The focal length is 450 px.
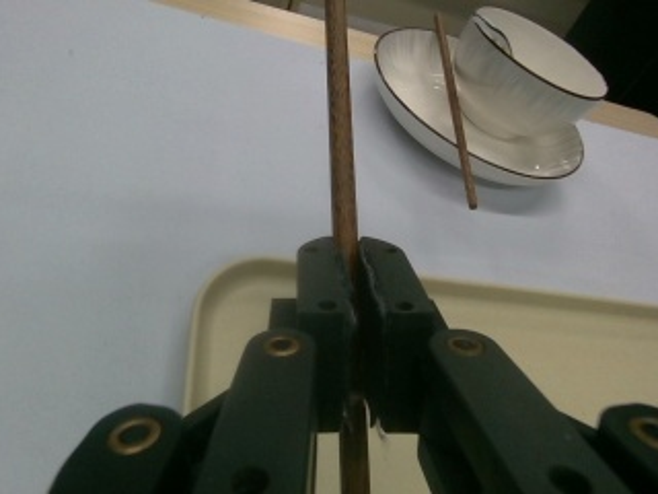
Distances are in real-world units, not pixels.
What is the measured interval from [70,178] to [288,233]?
4.47 inches

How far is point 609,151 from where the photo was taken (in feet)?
1.454

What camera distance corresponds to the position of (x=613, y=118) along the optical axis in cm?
56.0

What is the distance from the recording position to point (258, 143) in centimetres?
27.9

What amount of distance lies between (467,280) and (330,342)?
0.611ft

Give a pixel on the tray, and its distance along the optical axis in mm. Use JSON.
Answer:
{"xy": [527, 318], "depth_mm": 260}

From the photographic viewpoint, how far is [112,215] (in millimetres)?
211

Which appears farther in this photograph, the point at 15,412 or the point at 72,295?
the point at 72,295

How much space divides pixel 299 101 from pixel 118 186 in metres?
0.150

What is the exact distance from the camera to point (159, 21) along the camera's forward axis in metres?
0.323

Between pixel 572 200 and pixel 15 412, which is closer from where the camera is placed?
pixel 15 412

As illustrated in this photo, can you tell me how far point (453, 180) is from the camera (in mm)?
327

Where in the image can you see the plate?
(404, 87)

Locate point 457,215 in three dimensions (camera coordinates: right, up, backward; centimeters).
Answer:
(8.5, 2.1, -30.3)

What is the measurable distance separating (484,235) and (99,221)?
23.1 centimetres

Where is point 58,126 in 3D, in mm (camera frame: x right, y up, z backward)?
(-146, 65, -232)

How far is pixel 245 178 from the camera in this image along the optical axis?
257 millimetres

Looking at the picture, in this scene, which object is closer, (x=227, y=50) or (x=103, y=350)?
(x=103, y=350)

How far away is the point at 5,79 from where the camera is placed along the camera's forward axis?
239mm
